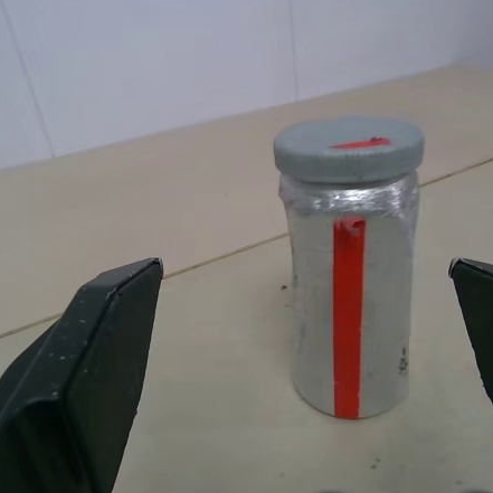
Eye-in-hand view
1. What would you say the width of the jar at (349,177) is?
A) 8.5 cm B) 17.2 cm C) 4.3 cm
C
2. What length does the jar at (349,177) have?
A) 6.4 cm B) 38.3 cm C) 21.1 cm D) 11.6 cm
D
